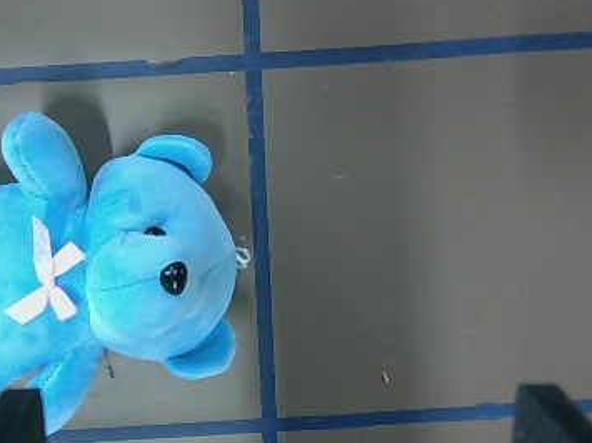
**Find a bear and give the pixel.**
<60, 277>

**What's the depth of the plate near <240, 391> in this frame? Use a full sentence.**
I can't spot any plate.

**How far off is the surface at <441, 77> from whoever took this picture? Use a full sentence.**
From the lens, the surface at <441, 77> is about 47.8 centimeters away.

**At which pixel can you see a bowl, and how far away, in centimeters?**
I don't see a bowl.

**Looking at this photo, what's the depth of the surface at <376, 199>? Use a full sentence.**
By my estimate, the surface at <376, 199> is 48.5 centimeters from the camera.

